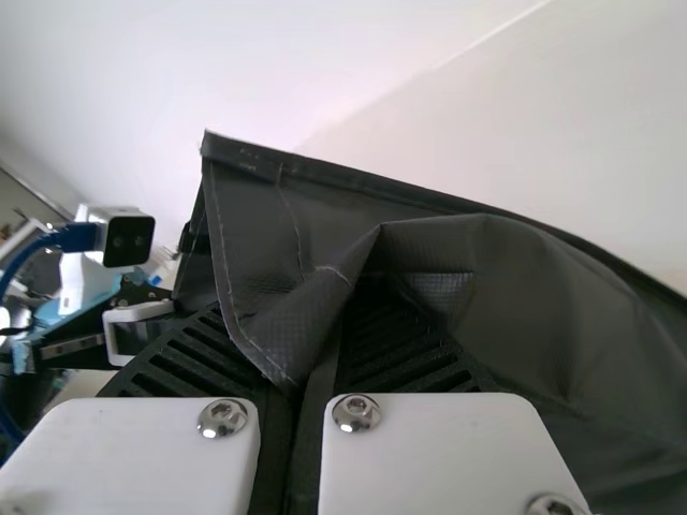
From the lens, the surface at [550, 172] is about 22 inches away.
From the lens, the surface at [342, 104] is about 29 inches away.
From the lens, the surface at [262, 40] is about 31 inches away.
